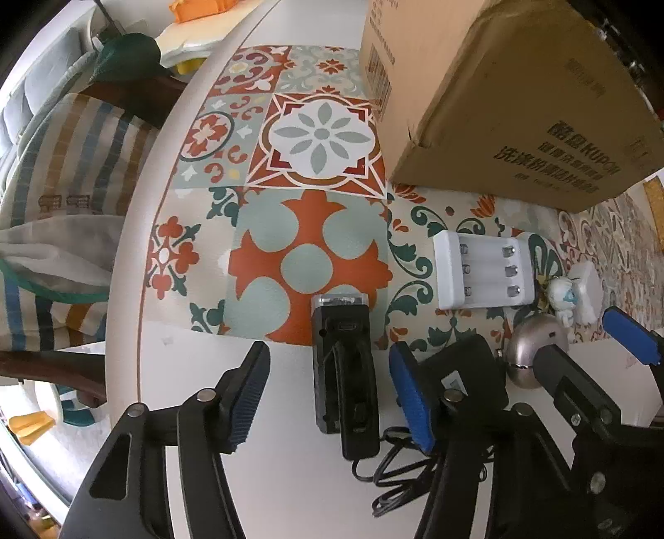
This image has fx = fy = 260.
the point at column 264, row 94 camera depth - 16.6 cm.
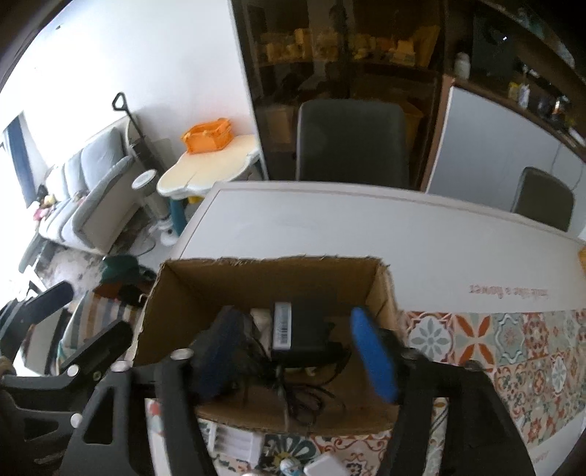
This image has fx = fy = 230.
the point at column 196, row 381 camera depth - 6.0 cm.
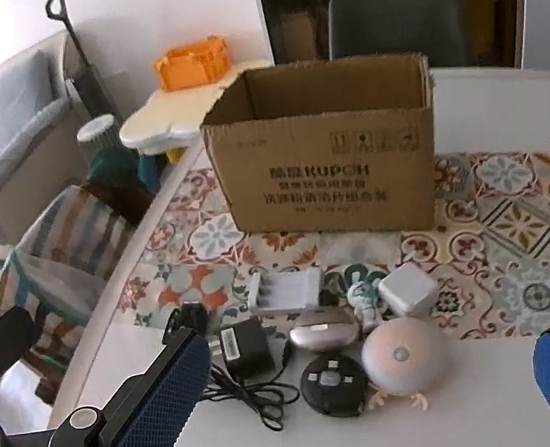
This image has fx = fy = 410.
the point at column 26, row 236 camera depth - 51.8 cm.
